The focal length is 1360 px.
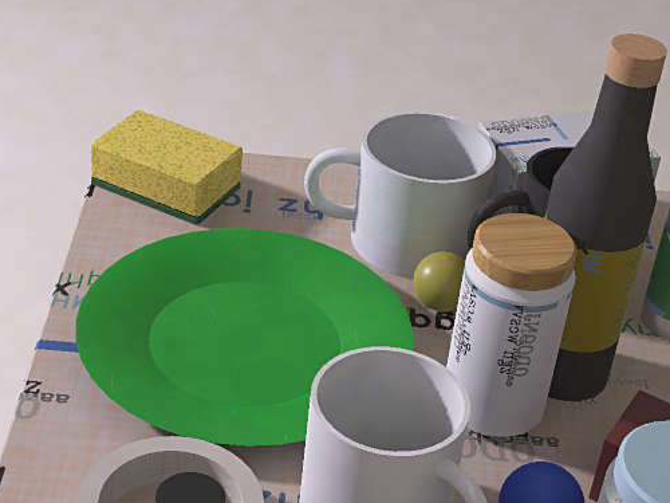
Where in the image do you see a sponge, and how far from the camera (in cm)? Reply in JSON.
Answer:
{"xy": [166, 166], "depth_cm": 95.5}

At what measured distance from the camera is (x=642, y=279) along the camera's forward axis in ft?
3.146

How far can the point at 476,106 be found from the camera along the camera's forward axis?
9.375 feet

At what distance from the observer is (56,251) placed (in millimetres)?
2323

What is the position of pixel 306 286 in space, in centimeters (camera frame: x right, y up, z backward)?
(-1.9, -2.3, -90.7)

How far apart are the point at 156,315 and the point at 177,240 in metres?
0.069

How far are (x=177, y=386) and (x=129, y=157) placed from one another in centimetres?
21.2

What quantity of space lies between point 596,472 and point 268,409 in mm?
193

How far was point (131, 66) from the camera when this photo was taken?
9.407 ft

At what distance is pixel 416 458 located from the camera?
683 mm

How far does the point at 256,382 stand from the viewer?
83.0 cm

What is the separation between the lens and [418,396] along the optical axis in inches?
29.83

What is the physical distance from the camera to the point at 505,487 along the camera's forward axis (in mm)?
737

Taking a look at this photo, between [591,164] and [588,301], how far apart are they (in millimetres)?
87

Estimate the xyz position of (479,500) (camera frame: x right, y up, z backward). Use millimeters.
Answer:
(72, -124, -682)

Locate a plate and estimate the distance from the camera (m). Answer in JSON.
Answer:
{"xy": [231, 330], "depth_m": 0.867}
